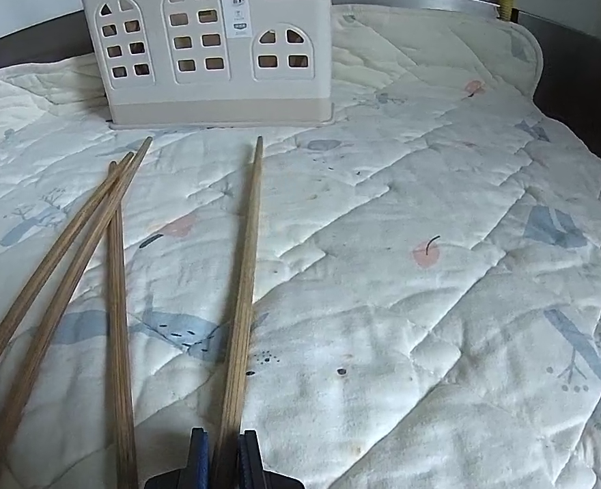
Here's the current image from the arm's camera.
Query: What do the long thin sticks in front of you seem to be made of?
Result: They seem to be made of wood.
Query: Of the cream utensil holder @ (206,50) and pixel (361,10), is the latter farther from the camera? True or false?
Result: True.
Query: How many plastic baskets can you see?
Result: Just one.
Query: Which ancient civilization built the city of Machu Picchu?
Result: The Inca built Machu Picchu in the 15th century, in what is now Peru.
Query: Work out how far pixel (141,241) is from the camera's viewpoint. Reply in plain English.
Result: Around 202 millimetres.
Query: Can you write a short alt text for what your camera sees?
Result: Slender brown sticks and a pale basket with window-shaped openings rest on a quilted, patterned cloth, with dark gripper tips at the bottom edge.
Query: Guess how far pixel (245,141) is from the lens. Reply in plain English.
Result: Maybe 295 millimetres.
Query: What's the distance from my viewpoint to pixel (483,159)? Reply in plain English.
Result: The depth is 286 millimetres.
